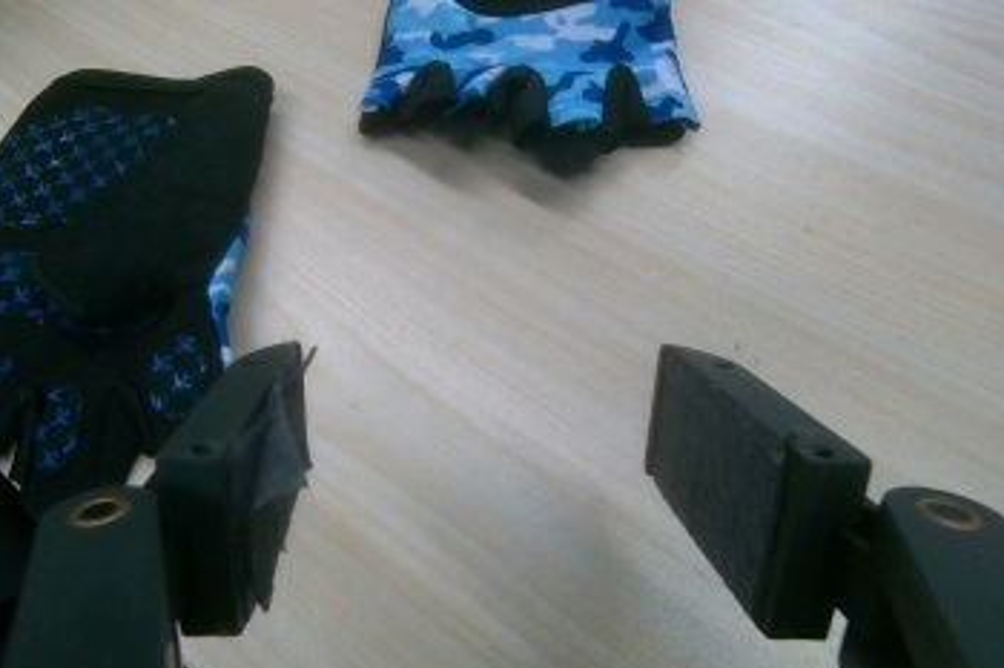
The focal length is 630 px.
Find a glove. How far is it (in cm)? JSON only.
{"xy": [47, 351], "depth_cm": 14.6}
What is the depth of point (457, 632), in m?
0.117
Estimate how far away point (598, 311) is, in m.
0.147
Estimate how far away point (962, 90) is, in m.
0.171
